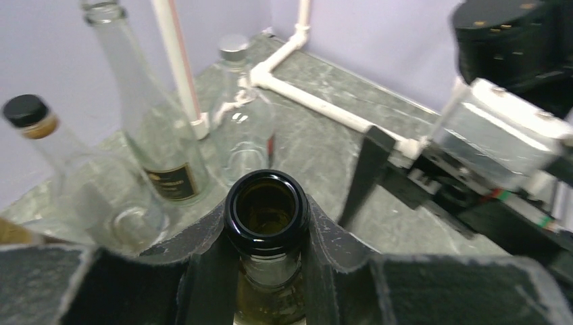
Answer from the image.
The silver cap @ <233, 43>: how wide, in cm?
3.0 cm
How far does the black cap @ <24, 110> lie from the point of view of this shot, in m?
About 0.222 m.
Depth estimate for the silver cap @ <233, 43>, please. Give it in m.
I'd estimate 0.306 m.
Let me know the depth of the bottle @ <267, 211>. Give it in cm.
Roughly 13.2 cm from the viewpoint.
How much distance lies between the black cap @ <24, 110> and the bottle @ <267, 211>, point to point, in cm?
Close to 22.2 cm.
